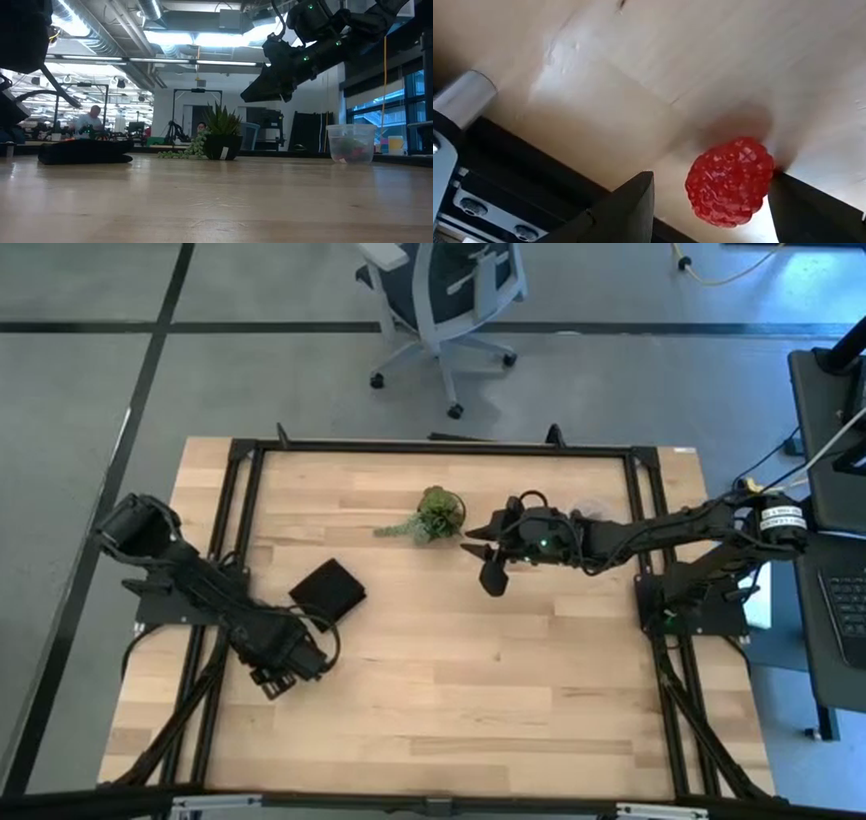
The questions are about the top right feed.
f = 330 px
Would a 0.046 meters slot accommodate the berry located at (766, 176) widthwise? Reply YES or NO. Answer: YES.
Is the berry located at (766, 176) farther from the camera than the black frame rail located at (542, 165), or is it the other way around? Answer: It's the black frame rail.
